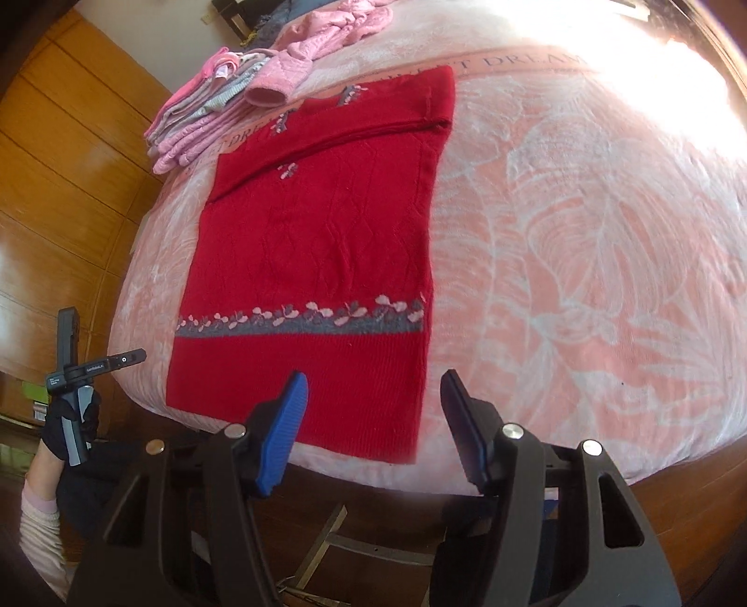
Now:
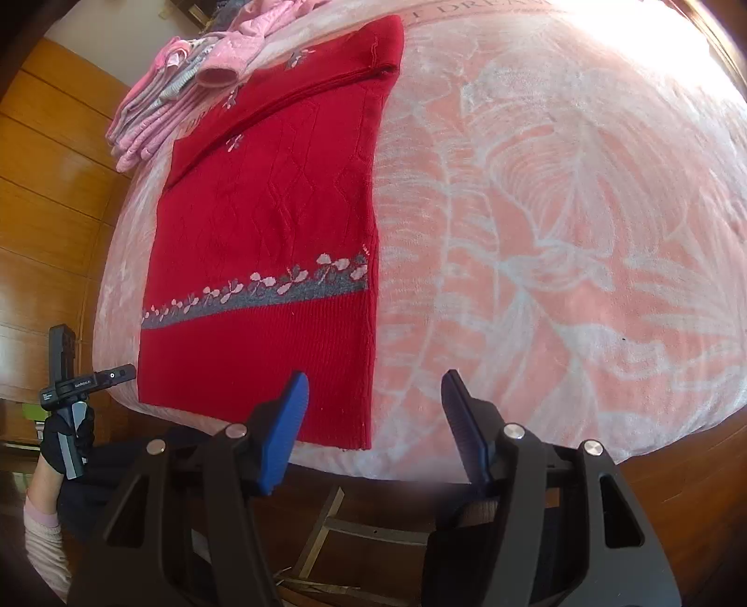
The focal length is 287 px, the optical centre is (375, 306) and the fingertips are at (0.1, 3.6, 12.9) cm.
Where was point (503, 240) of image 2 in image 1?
[535, 299]
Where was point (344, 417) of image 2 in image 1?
[395, 437]
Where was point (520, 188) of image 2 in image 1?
[552, 255]
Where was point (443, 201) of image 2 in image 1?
[489, 261]
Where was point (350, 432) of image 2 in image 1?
[398, 449]
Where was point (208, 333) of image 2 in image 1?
[257, 351]
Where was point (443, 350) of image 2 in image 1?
[482, 385]
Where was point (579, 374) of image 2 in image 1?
[585, 409]
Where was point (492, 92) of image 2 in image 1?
[534, 161]
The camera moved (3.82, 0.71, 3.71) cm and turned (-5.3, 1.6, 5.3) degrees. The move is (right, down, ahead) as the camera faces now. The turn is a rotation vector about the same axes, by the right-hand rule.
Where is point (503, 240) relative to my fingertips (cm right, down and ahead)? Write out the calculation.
Match in image 1: (535, 299)
Lens distortion: too large to triangulate
Estimated depth ≈ 17.1 cm
Right of the camera ≈ 8.4 cm
Down from the camera ≈ -4.3 cm
From the fingertips = (right, down, depth) - fingertips = (8.4, -4.3, 17.1) - (0.1, 3.6, 12.9) = (8.3, -7.9, 4.2) cm
Would the fingertips close on that exact spot? no
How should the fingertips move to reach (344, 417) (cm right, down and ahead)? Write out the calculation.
Match in image 1: (395, 437)
Lens distortion: too large to triangulate
Estimated depth ≈ 18.1 cm
Right of the camera ≈ -2.1 cm
Down from the camera ≈ 7.4 cm
From the fingertips = (right, down, depth) - fingertips = (-2.1, 7.4, 18.1) - (0.1, 3.6, 12.9) = (-2.2, 3.8, 5.2) cm
Would the fingertips close on that exact spot? no
